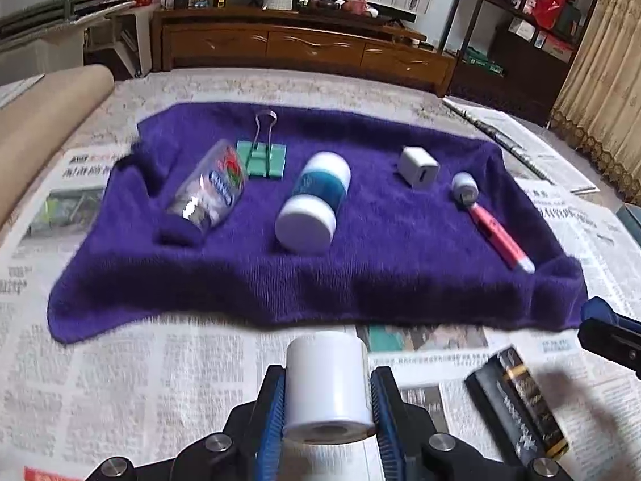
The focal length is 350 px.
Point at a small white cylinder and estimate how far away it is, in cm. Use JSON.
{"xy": [326, 402], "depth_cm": 9.7}
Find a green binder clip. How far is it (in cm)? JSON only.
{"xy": [263, 158], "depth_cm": 26.2}
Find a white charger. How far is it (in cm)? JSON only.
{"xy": [417, 166], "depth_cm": 28.0}
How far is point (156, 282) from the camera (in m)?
0.163
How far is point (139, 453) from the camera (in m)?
0.129
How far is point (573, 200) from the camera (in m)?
0.382
